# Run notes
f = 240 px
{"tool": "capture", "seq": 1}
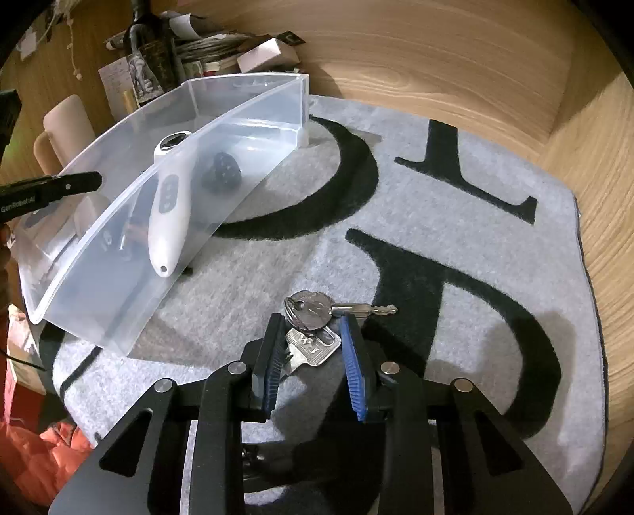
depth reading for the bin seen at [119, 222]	8.5 cm.
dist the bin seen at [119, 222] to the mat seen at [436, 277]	17.8 cm.
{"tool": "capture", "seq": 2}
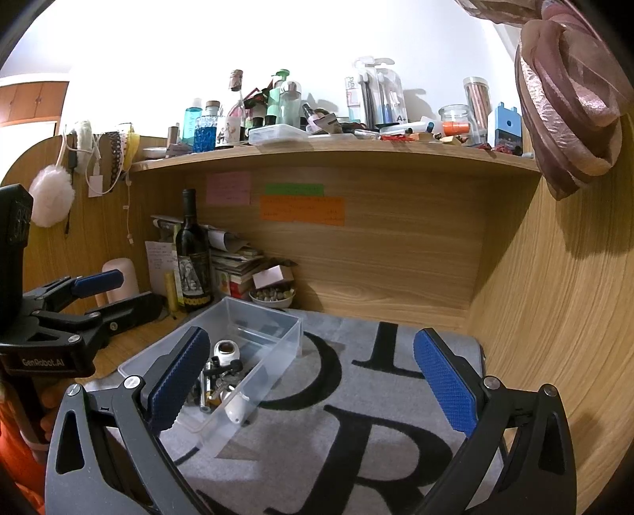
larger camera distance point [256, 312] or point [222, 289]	Point [222, 289].
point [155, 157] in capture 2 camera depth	44.4 cm.
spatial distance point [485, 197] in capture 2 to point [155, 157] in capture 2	73.1 cm.
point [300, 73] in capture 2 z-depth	46.3 cm.
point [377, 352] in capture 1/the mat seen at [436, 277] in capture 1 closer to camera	Point [377, 352] in capture 1.
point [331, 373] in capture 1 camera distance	11.2 cm.
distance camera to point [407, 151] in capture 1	22.5 cm.
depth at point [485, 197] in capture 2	40.0 cm.
